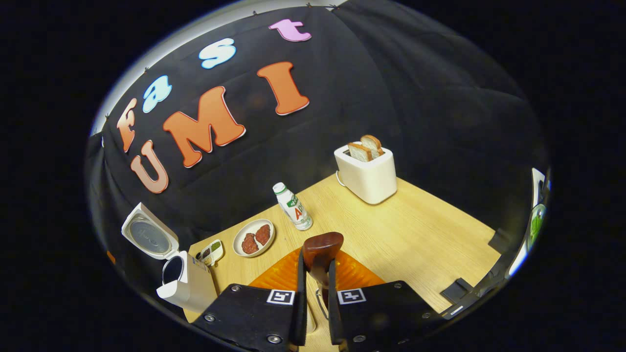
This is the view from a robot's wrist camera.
Which one is deeper in the image, the point at (217, 184) or the point at (337, 209)?
The point at (217, 184)

When you look at this photo, can you tell me which of the two, the point at (212, 96) or the point at (261, 291), is positioned farther away from the camera that took it?
The point at (212, 96)

Looking at this photo, would you say the point at (226, 227) is nearer to the camera than the point at (346, 235)?
Nope

